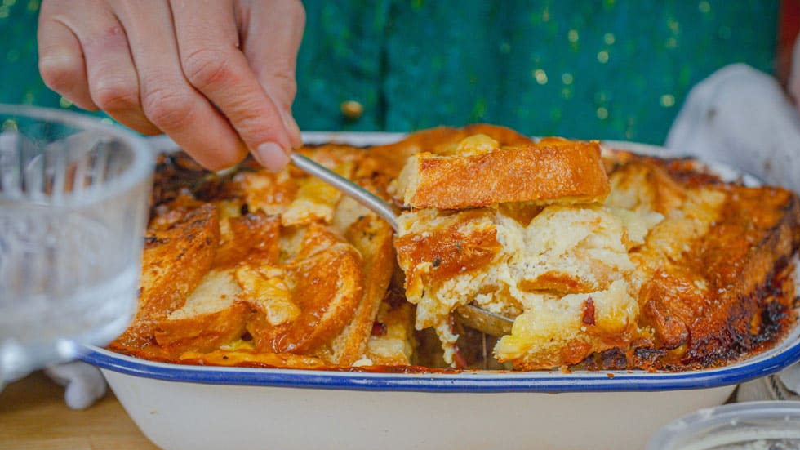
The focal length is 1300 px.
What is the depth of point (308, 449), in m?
0.529
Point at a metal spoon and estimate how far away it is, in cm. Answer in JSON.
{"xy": [388, 216], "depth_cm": 56.5}
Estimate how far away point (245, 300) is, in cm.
53.1
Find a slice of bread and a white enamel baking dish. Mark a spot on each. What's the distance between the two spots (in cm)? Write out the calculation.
Slice of bread: pixel (503, 175), depth ~ 52.4 cm
White enamel baking dish: pixel (433, 403), depth ~ 50.8 cm
Gap across the image ~ 9.4 cm
Depth gap = 52.4 - 50.8 = 1.6 cm
Total distance = sqrt(gap across the image**2 + depth gap**2) = sqrt(9.4**2 + 1.6**2) = 9.5 cm
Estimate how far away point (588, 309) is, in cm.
51.7
